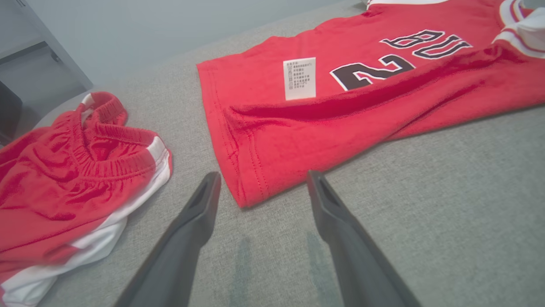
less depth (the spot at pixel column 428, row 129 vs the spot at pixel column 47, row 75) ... The spot at pixel column 428, row 129
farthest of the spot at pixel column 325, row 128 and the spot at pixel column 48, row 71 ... The spot at pixel column 48, row 71
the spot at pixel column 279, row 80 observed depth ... 10 inches
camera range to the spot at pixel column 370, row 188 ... 7 inches
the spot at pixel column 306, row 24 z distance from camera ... 14 inches
